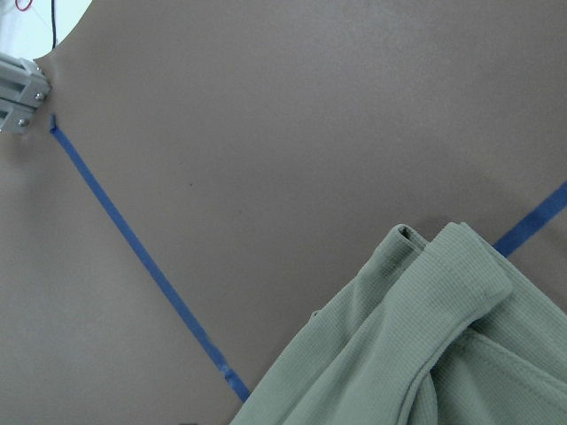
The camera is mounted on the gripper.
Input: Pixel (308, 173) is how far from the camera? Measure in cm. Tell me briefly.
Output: Roughly 28.6 centimetres from the viewpoint.
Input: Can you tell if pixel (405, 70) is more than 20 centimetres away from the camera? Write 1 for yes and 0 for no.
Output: 1
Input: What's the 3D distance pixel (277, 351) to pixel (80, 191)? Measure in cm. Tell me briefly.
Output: Best guess: 23.7 centimetres.
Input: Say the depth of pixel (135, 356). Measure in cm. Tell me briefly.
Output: About 33.8 centimetres from the camera.
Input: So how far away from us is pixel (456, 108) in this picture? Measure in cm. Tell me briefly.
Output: Estimated at 25.2 centimetres.
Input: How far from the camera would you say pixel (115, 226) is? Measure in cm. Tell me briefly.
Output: Roughly 35.8 centimetres from the viewpoint.
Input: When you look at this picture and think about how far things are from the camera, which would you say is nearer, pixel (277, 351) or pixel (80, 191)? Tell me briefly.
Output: Pixel (277, 351) is nearer.
